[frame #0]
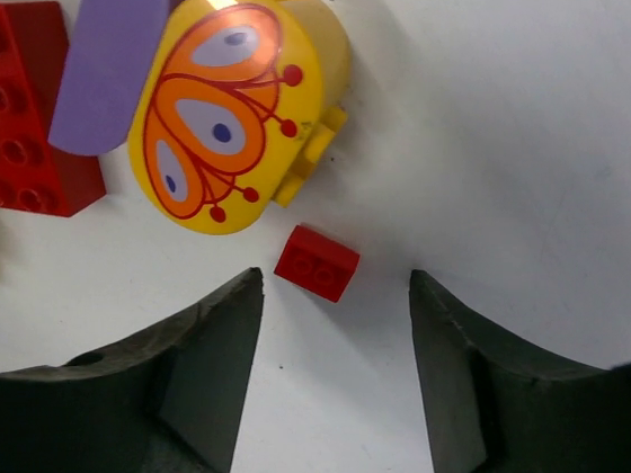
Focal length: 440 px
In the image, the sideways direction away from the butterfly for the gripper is right.
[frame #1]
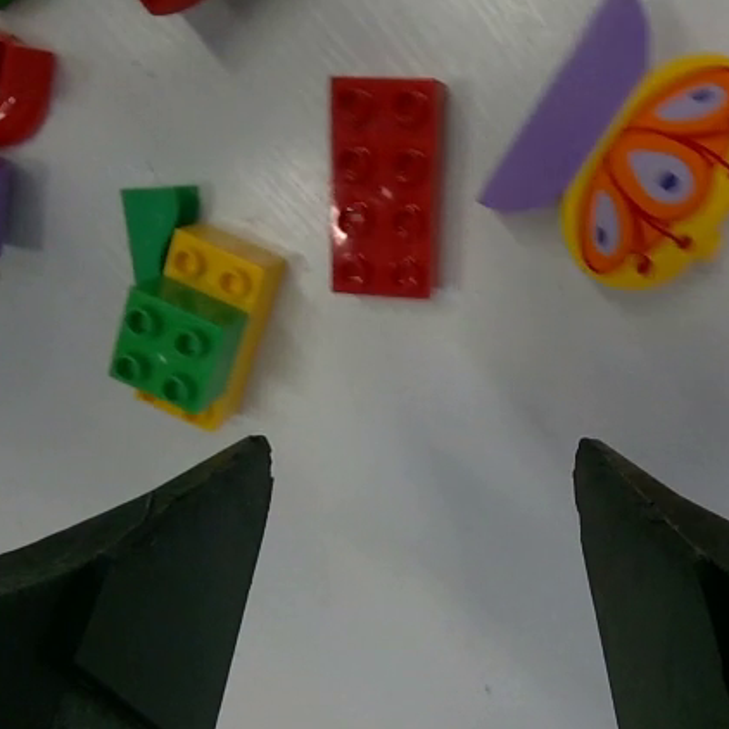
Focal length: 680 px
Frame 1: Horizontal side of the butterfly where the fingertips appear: left
